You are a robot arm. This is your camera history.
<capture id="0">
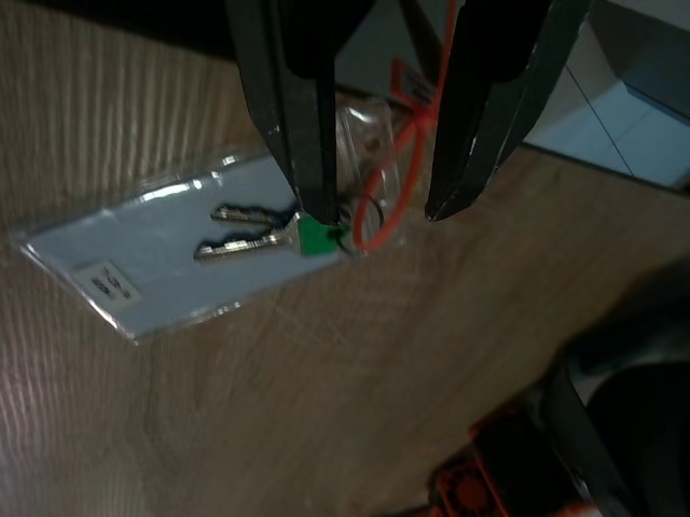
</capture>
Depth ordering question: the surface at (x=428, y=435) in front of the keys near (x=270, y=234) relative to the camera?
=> no
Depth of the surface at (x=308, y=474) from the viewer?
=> 14.1 inches
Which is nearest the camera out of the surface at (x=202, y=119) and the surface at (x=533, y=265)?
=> the surface at (x=202, y=119)
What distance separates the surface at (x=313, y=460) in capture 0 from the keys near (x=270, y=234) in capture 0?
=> 9.8 inches
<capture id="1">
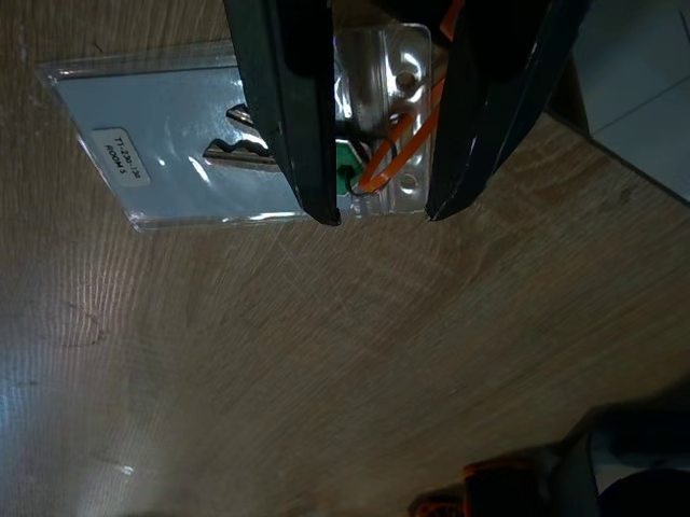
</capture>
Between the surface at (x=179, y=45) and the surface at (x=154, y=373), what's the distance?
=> 8.3 inches
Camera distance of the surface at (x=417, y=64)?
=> 4.7 inches
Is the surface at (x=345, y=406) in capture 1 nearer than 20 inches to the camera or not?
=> yes
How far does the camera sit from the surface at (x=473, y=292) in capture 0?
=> 8.8 inches
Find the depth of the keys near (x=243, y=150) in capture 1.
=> 5.6 inches
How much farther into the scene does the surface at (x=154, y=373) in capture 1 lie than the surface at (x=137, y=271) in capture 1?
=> 2.9 inches
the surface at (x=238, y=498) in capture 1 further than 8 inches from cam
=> yes
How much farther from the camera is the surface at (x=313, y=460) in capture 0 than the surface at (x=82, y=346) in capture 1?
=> 3.5 inches
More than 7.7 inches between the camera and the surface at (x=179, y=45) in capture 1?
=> no
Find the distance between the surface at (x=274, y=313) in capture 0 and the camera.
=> 7.3 inches
